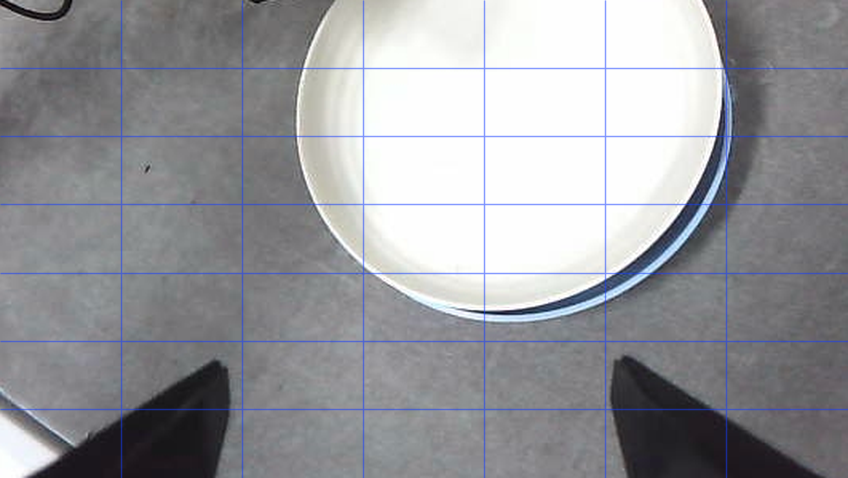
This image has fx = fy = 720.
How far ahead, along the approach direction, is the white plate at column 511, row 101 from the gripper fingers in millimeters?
272 millimeters
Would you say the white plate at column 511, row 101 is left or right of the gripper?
Right
